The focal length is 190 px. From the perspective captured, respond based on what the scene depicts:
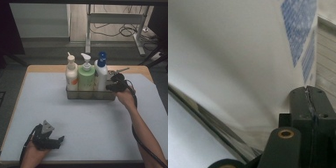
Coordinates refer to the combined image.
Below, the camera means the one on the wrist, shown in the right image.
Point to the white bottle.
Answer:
(212, 52)

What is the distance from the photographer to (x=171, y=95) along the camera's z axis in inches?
8.16

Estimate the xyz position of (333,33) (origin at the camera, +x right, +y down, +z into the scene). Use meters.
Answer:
(0.084, -0.053, 0.188)

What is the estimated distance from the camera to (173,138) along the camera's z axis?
185 mm

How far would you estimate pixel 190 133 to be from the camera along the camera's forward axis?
18.3 cm

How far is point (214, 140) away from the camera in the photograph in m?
0.17

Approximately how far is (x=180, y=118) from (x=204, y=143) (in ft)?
0.12

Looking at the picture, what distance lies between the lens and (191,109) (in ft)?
0.64

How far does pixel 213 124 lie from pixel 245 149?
0.04 metres

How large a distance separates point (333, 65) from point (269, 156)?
5.51 inches

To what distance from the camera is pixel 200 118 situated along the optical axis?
0.613ft

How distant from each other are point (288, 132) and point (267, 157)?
0.02 meters

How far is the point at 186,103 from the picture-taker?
198 mm

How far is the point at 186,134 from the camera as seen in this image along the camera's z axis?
18.3 centimetres

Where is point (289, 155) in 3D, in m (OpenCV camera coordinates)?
(0.012, 0.023, 0.059)
